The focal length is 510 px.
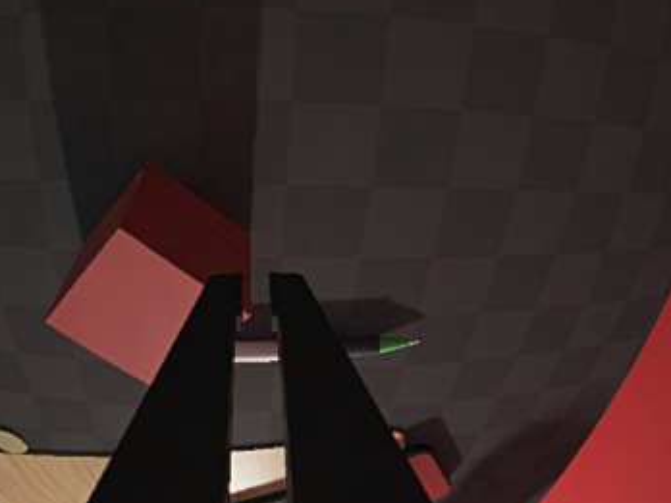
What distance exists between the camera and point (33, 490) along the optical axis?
0.29 metres

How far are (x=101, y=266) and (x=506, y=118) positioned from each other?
161 millimetres

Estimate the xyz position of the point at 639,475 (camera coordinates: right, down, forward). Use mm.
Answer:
(292, 216, 396)

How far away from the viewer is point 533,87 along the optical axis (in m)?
0.19

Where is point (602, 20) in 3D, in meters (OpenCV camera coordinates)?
(0.115, -0.090, 0.176)

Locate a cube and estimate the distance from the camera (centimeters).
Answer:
(147, 272), 14.7 centimeters

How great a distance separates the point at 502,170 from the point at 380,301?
0.08 m

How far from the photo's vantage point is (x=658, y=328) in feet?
1.30

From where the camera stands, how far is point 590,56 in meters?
0.18

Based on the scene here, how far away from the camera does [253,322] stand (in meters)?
0.23

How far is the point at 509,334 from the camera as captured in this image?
0.856 feet

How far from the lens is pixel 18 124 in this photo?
0.533 feet

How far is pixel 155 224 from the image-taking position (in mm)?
154

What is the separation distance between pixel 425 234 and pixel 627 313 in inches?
6.16

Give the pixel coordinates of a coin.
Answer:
[8,440]

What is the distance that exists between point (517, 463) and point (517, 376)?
0.11 metres
